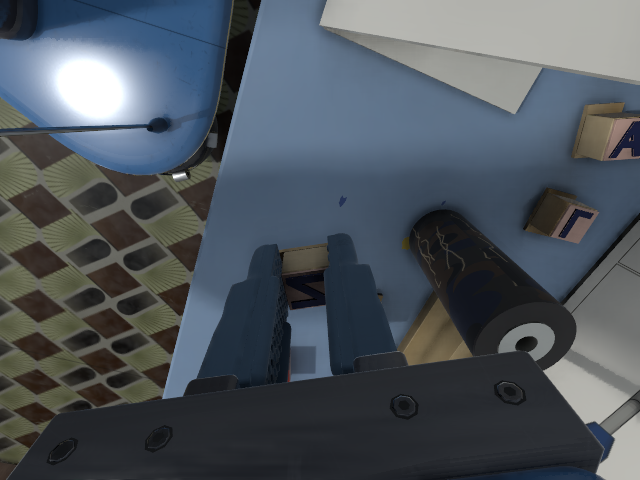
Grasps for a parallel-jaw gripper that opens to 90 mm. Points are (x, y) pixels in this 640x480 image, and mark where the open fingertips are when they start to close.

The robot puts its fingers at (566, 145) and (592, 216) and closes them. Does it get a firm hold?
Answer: No

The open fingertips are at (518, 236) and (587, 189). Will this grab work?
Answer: No

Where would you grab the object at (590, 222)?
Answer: [[540, 183], [562, 241]]

